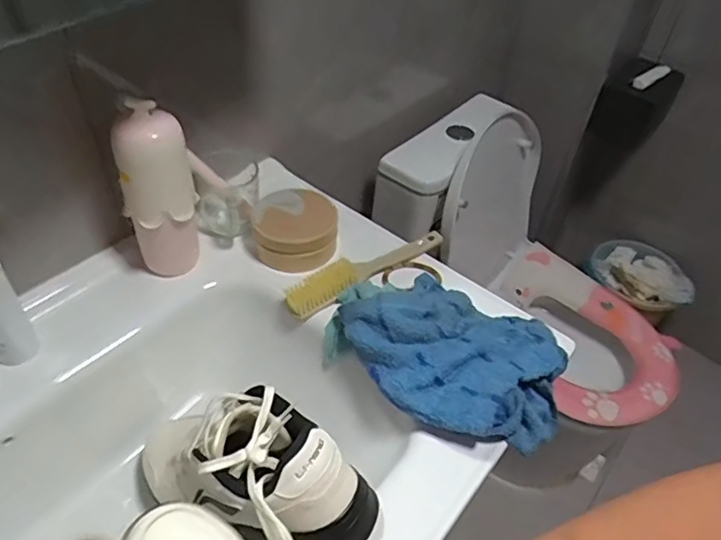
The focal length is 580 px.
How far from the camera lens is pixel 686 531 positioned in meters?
0.303

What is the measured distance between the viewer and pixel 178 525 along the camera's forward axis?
42.0 cm

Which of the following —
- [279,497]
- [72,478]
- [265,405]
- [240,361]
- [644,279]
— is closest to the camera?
[279,497]

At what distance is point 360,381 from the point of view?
25.23 inches

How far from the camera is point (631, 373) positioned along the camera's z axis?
4.329 ft

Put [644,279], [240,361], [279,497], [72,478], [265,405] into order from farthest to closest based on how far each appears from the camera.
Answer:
[644,279] → [240,361] → [72,478] → [265,405] → [279,497]

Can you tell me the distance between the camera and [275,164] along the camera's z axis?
84.0 cm

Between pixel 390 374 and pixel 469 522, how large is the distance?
117.0 centimetres

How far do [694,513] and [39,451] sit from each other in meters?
0.565

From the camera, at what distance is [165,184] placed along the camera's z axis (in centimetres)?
60.9

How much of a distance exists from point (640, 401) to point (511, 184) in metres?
0.539

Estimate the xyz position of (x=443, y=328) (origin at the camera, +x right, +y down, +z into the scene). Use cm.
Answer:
(8.7, 6.1, 60.5)

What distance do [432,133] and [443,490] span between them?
747 mm

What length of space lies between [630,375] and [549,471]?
11.65 inches

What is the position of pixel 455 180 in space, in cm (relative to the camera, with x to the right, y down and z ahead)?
(16.8, -15.8, 102.2)

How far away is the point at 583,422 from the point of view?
1084 mm

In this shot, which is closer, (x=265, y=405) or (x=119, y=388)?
(x=265, y=405)

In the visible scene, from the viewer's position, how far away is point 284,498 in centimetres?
45.2

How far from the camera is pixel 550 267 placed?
131.6 centimetres

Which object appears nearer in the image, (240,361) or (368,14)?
(240,361)

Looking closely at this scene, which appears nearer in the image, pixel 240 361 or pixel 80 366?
pixel 80 366

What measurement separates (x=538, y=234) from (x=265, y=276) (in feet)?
4.970

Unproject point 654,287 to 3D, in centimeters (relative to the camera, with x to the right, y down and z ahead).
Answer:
(78.7, 4.8, 154.2)
